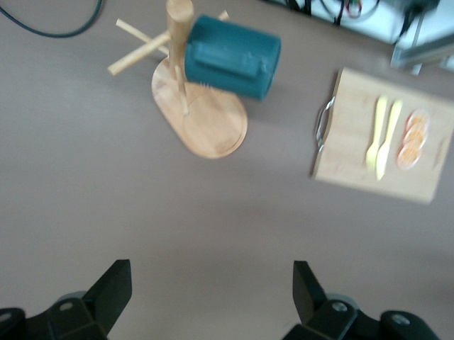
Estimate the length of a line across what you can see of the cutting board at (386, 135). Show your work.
True size ≈ 24.5 cm
Edge pixels: (372, 191), (400, 85)
Size in the image = √((400 - 372)² + (191 - 85)²) = 110 px
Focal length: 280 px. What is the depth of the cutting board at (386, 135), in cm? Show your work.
Distance from the camera = focal length · true size / size in the image = 280 · 24.5 / 110 = 62.4 cm
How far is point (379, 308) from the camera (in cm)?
70.7
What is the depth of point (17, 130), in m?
0.484
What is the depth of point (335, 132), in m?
0.594
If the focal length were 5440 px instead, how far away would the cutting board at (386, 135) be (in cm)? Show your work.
Distance from the camera = focal length · true size / size in the image = 5440 · 24.5 / 110 = 1211.6 cm
